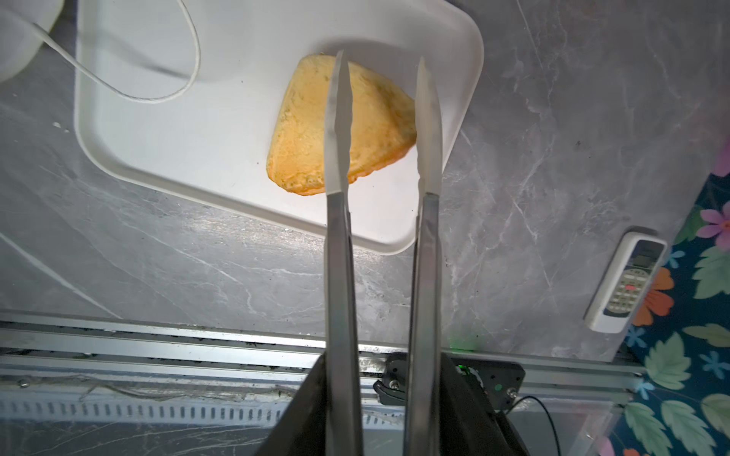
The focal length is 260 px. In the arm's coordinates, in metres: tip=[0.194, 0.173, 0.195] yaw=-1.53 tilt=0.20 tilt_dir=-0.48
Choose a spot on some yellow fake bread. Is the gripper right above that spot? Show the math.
Yellow fake bread: at (383, 111)
Where the gripper would land: (360, 218)
Offset right in the image ≈ 0.015 m
Offset up in the image ≈ 0.091 m
Image right, in the arm's axes = (cos(yaw), sin(yaw)) = (cos(-1.53), sin(-1.53)) = (0.041, -0.999)
Image up, in the arm's axes = (-sin(yaw), cos(yaw)) = (0.999, 0.041)
Move = offset right × image right + offset up × image up = 0.015 × (0.041, -0.999) + 0.091 × (0.999, 0.041) = (0.092, -0.011) m
New position = tip + move = (0.194, 0.173) + (0.092, -0.011) = (0.286, 0.162) m
Length of the move = √(0.092² + (-0.011)²) = 0.093 m
Lined up (within 0.02 m)? 0.093 ≥ 0.02, so no
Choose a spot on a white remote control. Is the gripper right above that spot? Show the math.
White remote control: at (632, 268)
Where the gripper would land: (360, 218)
Offset right in the image ≈ 0.338 m
Offset up in the image ≈ -0.074 m
Image right, in the arm's axes = (cos(yaw), sin(yaw)) = (cos(-1.53), sin(-1.53)) = (0.041, -0.999)
Image up, in the arm's axes = (-sin(yaw), cos(yaw)) = (0.999, 0.041)
Move = offset right × image right + offset up × image up = 0.338 × (0.041, -0.999) + (-0.074) × (0.999, 0.041) = (-0.060, -0.341) m
New position = tip + move = (0.194, 0.173) + (-0.060, -0.341) = (0.134, -0.168) m
Length of the move = √((-0.060)² + (-0.341)²) = 0.346 m
Lined up (within 0.02 m)? 0.346 ≥ 0.02, so no
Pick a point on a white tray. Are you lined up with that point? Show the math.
White tray: at (188, 146)
Where the gripper would land: (360, 218)
Offset right in the image ≈ -0.153 m
Offset up in the image ≈ 0.069 m
Image right, in the arm's axes = (cos(yaw), sin(yaw)) = (cos(-1.53), sin(-1.53)) = (0.041, -0.999)
Image up, in the arm's axes = (-sin(yaw), cos(yaw)) = (0.999, 0.041)
Move = offset right × image right + offset up × image up = -0.153 × (0.041, -0.999) + 0.069 × (0.999, 0.041) = (0.063, 0.156) m
New position = tip + move = (0.194, 0.173) + (0.063, 0.156) = (0.257, 0.329) m
Length of the move = √(0.063² + 0.156²) = 0.168 m
Lined up (within 0.02 m)? 0.168 ≥ 0.02, so no
